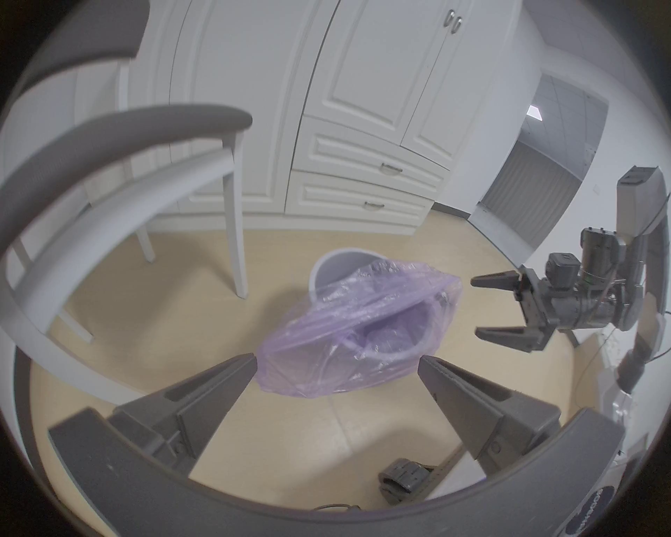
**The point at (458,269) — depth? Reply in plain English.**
The point at (458,269) has a depth from the camera of 38.6 inches.

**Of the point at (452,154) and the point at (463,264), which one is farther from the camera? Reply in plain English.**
In this photo, of the point at (463,264) and the point at (452,154), the more distant one is the point at (463,264).

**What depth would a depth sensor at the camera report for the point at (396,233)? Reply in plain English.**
The depth of the point at (396,233) is 40.0 inches.

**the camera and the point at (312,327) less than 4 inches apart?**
no

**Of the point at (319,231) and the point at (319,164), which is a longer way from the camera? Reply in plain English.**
In terms of distance to the camera, between the point at (319,231) and the point at (319,164) the larger belongs to the point at (319,231).

